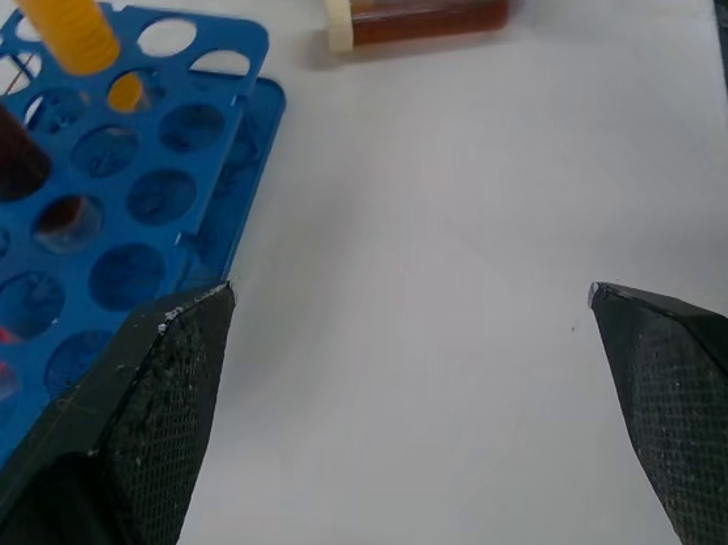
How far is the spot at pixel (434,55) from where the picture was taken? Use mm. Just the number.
291
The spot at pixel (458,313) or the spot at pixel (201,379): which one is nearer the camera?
spot at pixel (201,379)
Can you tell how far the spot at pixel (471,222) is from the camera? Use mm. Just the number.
243
